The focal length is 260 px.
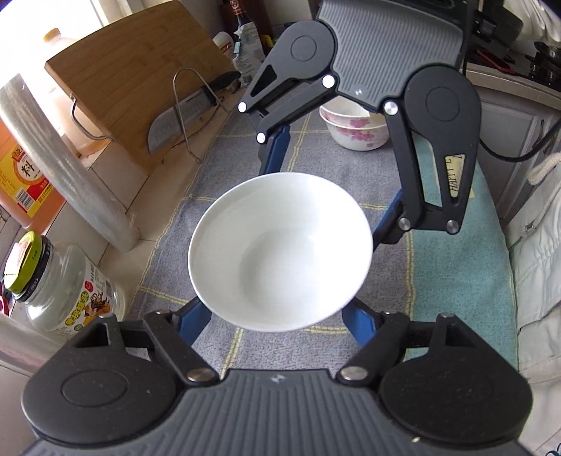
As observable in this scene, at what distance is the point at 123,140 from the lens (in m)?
0.302

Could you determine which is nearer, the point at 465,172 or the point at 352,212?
the point at 465,172

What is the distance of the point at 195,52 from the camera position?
417 mm

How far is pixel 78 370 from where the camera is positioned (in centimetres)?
4.6

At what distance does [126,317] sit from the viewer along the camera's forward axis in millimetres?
273

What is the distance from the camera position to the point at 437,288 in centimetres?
21.1

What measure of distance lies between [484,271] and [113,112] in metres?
0.495

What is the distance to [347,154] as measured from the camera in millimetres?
345

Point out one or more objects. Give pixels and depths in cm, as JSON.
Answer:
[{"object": "teal towel", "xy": [455, 252], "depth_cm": 22.4}, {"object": "pink-flowered bowl", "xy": [357, 132], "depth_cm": 30.0}, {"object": "white bowl", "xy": [280, 250], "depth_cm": 18.2}, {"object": "grey checked cloth", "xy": [170, 257], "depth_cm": 30.6}]

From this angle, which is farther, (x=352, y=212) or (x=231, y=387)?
(x=352, y=212)

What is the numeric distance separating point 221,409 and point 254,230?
14.6 centimetres

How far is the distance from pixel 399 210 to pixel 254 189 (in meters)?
0.097

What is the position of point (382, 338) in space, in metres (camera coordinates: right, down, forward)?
(0.036, 0.036, 0.081)

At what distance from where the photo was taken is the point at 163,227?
13.80 inches

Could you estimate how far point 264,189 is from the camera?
17.9 cm

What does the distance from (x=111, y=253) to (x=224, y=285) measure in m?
0.301

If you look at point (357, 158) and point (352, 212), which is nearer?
point (352, 212)

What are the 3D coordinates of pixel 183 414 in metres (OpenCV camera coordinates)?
(-0.019, 0.037, 0.041)
